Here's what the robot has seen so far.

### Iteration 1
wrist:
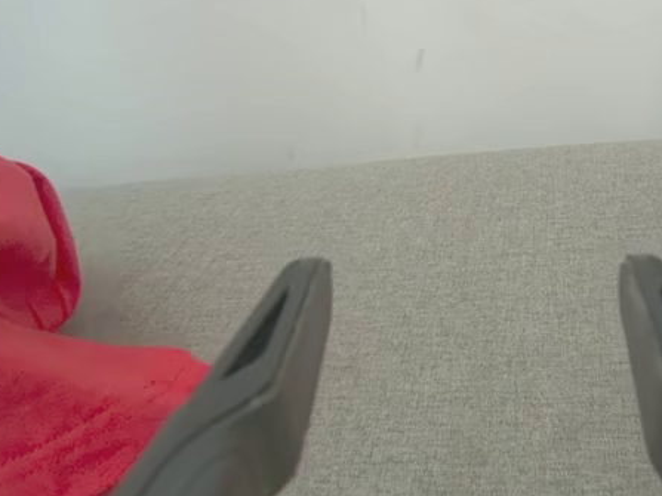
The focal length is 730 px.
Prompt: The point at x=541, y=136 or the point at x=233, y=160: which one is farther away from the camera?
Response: the point at x=233, y=160

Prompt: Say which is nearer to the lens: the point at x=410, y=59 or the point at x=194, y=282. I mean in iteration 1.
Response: the point at x=194, y=282

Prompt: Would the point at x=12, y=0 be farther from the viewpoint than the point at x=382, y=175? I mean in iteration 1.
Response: yes


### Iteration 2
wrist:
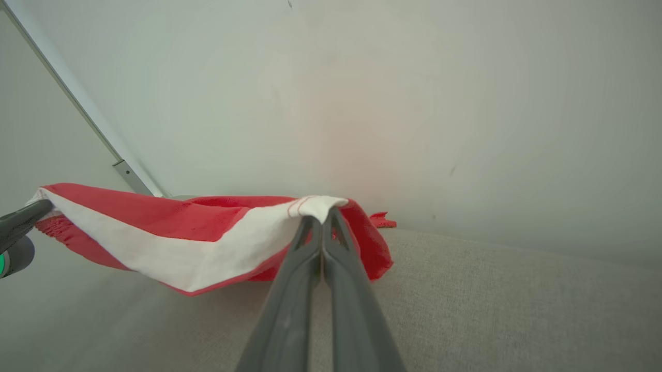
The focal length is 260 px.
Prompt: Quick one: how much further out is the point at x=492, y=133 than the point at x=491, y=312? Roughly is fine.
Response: 9 cm

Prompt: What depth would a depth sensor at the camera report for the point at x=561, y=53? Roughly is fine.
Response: 20 cm

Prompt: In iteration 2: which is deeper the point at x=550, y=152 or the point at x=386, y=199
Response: the point at x=386, y=199

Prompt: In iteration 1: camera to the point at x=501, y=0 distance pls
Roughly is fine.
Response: 45 cm

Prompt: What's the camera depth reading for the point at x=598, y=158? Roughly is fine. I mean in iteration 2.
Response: 22 cm

